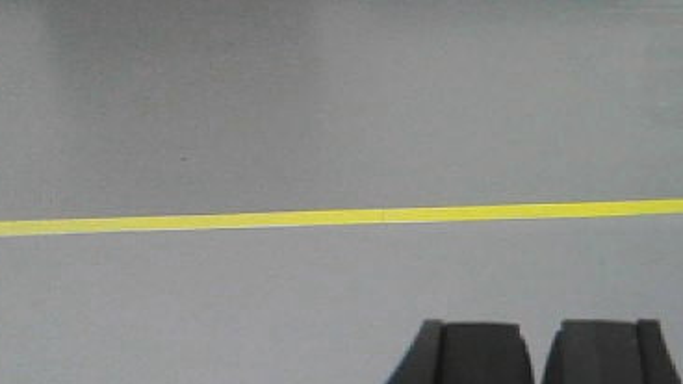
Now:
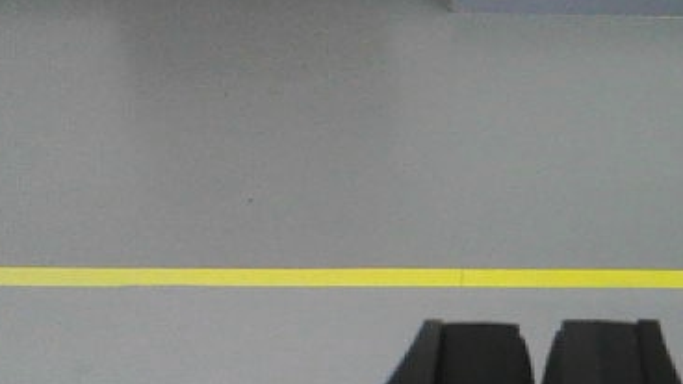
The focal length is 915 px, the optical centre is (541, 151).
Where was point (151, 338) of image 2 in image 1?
[96, 277]
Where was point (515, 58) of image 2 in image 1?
[432, 31]
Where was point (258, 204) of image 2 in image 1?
[192, 163]
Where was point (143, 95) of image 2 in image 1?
[75, 73]
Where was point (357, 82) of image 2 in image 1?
[282, 56]
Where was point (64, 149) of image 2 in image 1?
[1, 122]
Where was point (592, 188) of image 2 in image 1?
[503, 139]
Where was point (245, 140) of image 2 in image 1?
[177, 109]
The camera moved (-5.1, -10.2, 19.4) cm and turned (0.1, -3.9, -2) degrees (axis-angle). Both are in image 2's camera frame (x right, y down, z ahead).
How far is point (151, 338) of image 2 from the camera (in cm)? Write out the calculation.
Same point in image 1: (96, 277)
Lens distortion: small
With the camera's turn undone = (96, 277) rotated by (-0.1, 3.9, 2) degrees = (167, 261)
Parallax in y = 261 − 338 = -77 px
Pixels from centre = 261 − 151 = 110 px
Depth = (focal length × move down − pixels from centre × move ahead) ÷ parallax = (915 × (-10.2) − 110 × 19.4) ÷ (-77) = (-9333 − 2134) ÷ (-77) = -11467 ÷ (-77) = 148.9 cm
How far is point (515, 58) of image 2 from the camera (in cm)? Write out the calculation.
Same point in image 1: (432, 31)
Lens distortion: small
With the camera's turn undone = (432, 31) rotated by (-0.1, 3.9, 2) degrees = (499, 31)
Parallax in y = 31 − 58 = -27 px
Pixels from centre = 31 − 151 = -120 px
Depth = (focal length × move down − pixels from centre × move ahead) ÷ parallax = (915 × (-10.2) − (-120) × 19.4) ÷ (-27) = (-9333 − (-2328)) ÷ (-27) = -7005 ÷ (-27) = 259.4 cm
